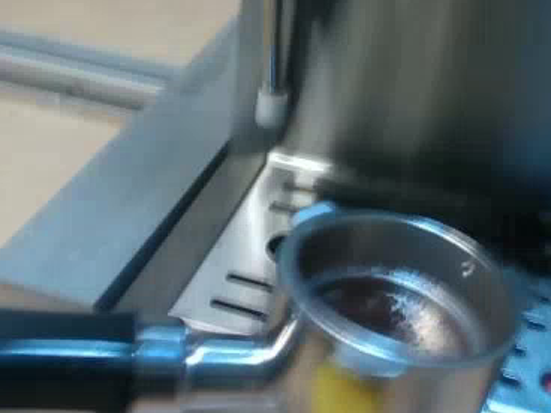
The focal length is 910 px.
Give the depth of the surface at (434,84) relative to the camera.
about 0.373 m
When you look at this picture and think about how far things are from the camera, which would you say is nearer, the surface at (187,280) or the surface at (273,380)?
the surface at (273,380)
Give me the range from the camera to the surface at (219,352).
about 0.216 m
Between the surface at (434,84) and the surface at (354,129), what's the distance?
about 0.044 m
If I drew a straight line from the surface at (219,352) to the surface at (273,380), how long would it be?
about 0.014 m
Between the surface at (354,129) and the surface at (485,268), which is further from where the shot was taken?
the surface at (354,129)
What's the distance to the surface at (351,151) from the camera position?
about 0.405 m
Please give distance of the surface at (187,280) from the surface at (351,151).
about 0.100 m
